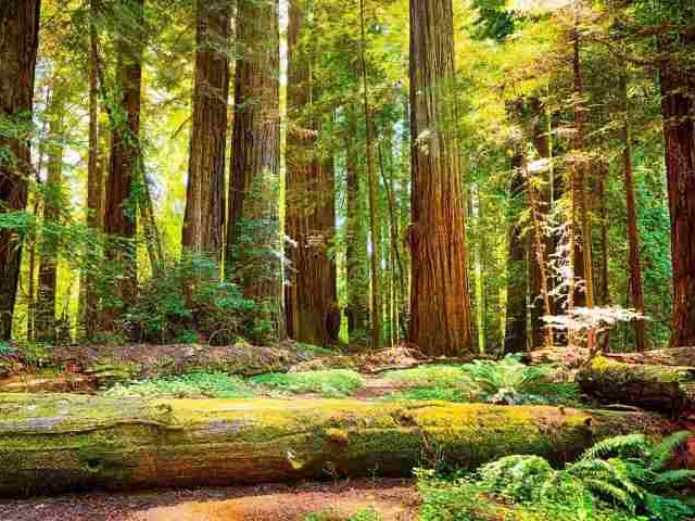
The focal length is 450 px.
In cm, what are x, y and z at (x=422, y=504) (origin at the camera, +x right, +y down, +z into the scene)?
(47, 152, 285)

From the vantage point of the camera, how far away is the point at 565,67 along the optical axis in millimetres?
7599

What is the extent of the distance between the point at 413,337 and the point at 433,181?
3166 mm

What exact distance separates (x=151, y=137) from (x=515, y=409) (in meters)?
12.8

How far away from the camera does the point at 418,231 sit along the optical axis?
925 cm

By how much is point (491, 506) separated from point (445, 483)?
399 millimetres

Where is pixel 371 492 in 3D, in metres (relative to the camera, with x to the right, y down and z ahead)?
(0.17, 1.59, 3.12)

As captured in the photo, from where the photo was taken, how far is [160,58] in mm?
8763

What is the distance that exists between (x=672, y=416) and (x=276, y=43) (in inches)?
396

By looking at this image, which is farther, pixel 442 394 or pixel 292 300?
pixel 292 300

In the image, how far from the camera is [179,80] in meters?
9.59

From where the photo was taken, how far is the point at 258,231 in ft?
30.2

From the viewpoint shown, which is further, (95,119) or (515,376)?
(95,119)

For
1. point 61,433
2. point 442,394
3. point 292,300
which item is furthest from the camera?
point 292,300

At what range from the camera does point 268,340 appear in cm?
892

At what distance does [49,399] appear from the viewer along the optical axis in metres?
3.34

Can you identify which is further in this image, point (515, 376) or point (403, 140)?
point (403, 140)

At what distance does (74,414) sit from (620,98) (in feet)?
27.1

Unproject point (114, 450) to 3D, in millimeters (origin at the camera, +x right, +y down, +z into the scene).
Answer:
(-1518, 1241, 2906)

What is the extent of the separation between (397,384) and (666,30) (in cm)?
549

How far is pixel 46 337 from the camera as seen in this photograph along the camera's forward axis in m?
6.79

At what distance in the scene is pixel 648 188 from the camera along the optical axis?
1262 centimetres

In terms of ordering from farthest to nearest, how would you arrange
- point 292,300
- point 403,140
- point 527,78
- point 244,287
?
point 403,140
point 292,300
point 244,287
point 527,78
